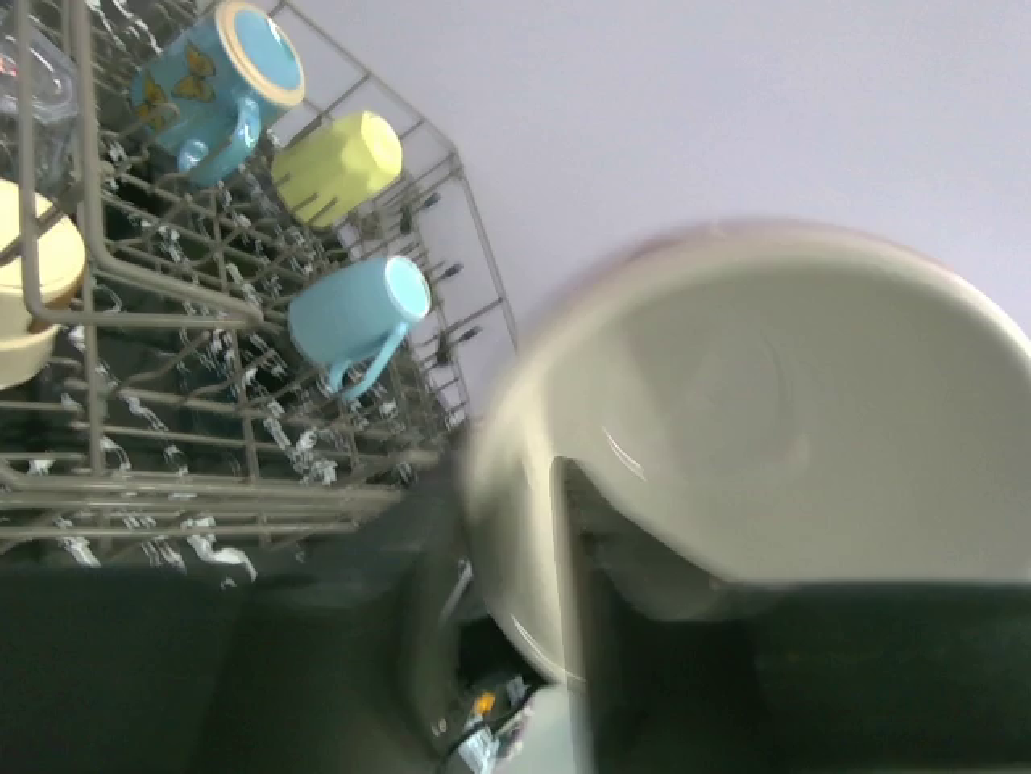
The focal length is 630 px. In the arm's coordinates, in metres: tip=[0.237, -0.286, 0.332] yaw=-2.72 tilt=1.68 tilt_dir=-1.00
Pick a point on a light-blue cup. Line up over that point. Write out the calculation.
Light-blue cup: pixel (356, 315)
Where the gripper would land: (509, 474)
Offset right in the picture ≈ 0.060 m, ignoring height (the point only appears left of the landing spot because of the viewpoint)
Offset up in the picture ≈ 0.350 m
Picture right, in the arm's axes = (cos(yaw), sin(yaw)) = (cos(-2.72), sin(-2.72)) = (-0.912, -0.409)
Picture up, in the arm's axes = (-sin(yaw), cos(yaw)) = (0.409, -0.912)
Move = offset right × picture right + offset up × picture up = 0.060 × (-0.912, -0.409) + 0.350 × (0.409, -0.912) = (0.088, -0.344) m
New position = tip + move = (0.237, -0.286) + (0.088, -0.344) = (0.325, -0.630) m
Length of the move = √(0.088² + (-0.344)²) = 0.355 m
Lined up already (within 0.02 m)? 0.355 ≥ 0.02, so no
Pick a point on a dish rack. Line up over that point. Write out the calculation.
Dish rack: pixel (173, 434)
Where the gripper would land: (509, 474)
Offset right in the picture ≈ 0.013 m, ignoring height (the point only appears left of the landing spot because of the viewpoint)
Offset up in the picture ≈ 0.227 m
Picture right, in the arm's axes = (cos(yaw), sin(yaw)) = (cos(-2.72), sin(-2.72)) = (-0.912, -0.409)
Picture up, in the arm's axes = (-sin(yaw), cos(yaw)) = (0.409, -0.912)
Move = offset right × picture right + offset up × picture up = 0.013 × (-0.912, -0.409) + 0.227 × (0.409, -0.912) = (0.081, -0.212) m
New position = tip + move = (0.237, -0.286) + (0.081, -0.212) = (0.318, -0.498) m
Length of the move = √(0.081² + (-0.212)²) = 0.227 m
Lined up already (within 0.02 m)? 0.227 ≥ 0.02, so no
